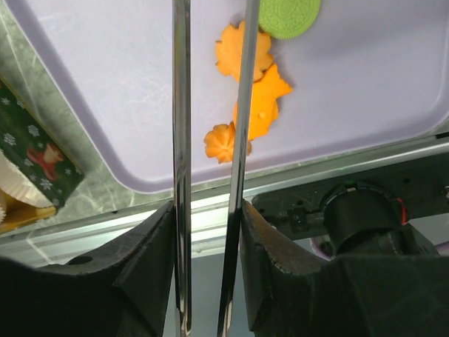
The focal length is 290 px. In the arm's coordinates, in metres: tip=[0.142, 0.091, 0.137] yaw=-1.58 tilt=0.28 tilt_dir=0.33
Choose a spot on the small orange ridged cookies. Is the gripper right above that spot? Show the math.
Small orange ridged cookies: at (261, 106)
Going straight down, the gripper lands at: (227, 107)
Offset right in the image ≈ 0.028 m
Offset up in the image ≈ 0.008 m
Image right, in the arm's axes = (cos(yaw), sin(yaw)) = (cos(-1.58), sin(-1.58)) = (-0.009, -1.000)
Image up, in the arm's axes = (-sin(yaw), cos(yaw)) = (1.000, -0.009)
Move = offset right × image right + offset up × image up = 0.028 × (-0.009, -1.000) + 0.008 × (1.000, -0.009) = (0.008, -0.028) m
Target = tip + move = (0.142, 0.091) + (0.008, -0.028) = (0.150, 0.063) m
Length of the move = √(0.008² + (-0.028)²) = 0.029 m
Lined up (within 0.02 m)? 0.029 ≥ 0.02, so no
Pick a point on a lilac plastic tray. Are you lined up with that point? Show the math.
Lilac plastic tray: at (382, 84)
Going straight down, the gripper lands at: (227, 107)
Offset right in the image ≈ 0.125 m
Offset up in the image ≈ 0.023 m
Image right, in the arm's axes = (cos(yaw), sin(yaw)) = (cos(-1.58), sin(-1.58)) = (-0.009, -1.000)
Image up, in the arm's axes = (-sin(yaw), cos(yaw)) = (1.000, -0.009)
Move = offset right × image right + offset up × image up = 0.125 × (-0.009, -1.000) + 0.023 × (1.000, -0.009) = (0.022, -0.125) m
Target = tip + move = (0.142, 0.091) + (0.022, -0.125) = (0.164, -0.034) m
Length of the move = √(0.022² + (-0.125)²) = 0.127 m
Lined up (within 0.02 m)? 0.127 ≥ 0.02, so no
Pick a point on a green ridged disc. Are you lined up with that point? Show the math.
Green ridged disc: at (290, 9)
Going straight down, the gripper lands at: (227, 107)
Offset right in the image ≈ 0.042 m
Offset up in the image ≈ 0.076 m
Image right, in the arm's axes = (cos(yaw), sin(yaw)) = (cos(-1.58), sin(-1.58)) = (-0.009, -1.000)
Image up, in the arm's axes = (-sin(yaw), cos(yaw)) = (1.000, -0.009)
Move = offset right × image right + offset up × image up = 0.042 × (-0.009, -1.000) + 0.076 × (1.000, -0.009) = (0.076, -0.043) m
Target = tip + move = (0.142, 0.091) + (0.076, -0.043) = (0.218, 0.048) m
Length of the move = √(0.076² + (-0.043)²) = 0.087 m
Lined up (within 0.02 m)? 0.087 ≥ 0.02, so no
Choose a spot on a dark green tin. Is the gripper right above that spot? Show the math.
Dark green tin: at (19, 135)
Going straight down, the gripper lands at: (227, 107)
Offset right in the image ≈ -0.181 m
Offset up in the image ≈ -0.019 m
Image right, in the arm's axes = (cos(yaw), sin(yaw)) = (cos(-1.58), sin(-1.58)) = (-0.009, -1.000)
Image up, in the arm's axes = (-sin(yaw), cos(yaw)) = (1.000, -0.009)
Move = offset right × image right + offset up × image up = -0.181 × (-0.009, -1.000) + (-0.019) × (1.000, -0.009) = (-0.017, 0.181) m
Target = tip + move = (0.142, 0.091) + (-0.017, 0.181) = (0.125, 0.272) m
Length of the move = √((-0.017)² + 0.181²) = 0.182 m
Lined up (within 0.02 m)? 0.182 ≥ 0.02, so no
